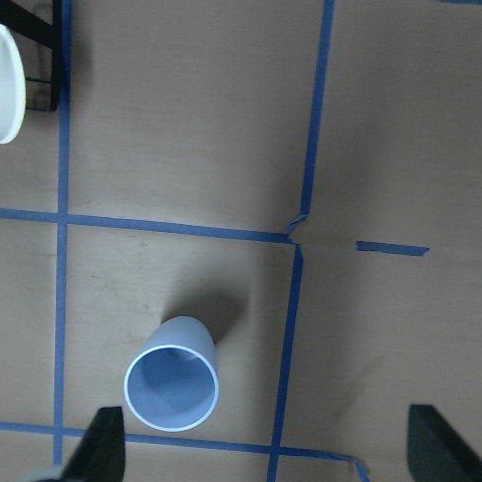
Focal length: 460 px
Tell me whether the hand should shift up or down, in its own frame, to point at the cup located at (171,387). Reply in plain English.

You'd move down.

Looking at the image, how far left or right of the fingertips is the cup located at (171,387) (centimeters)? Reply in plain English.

Roughly 7.2 cm left.

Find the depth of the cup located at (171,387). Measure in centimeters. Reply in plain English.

Looks like 44.8 cm.

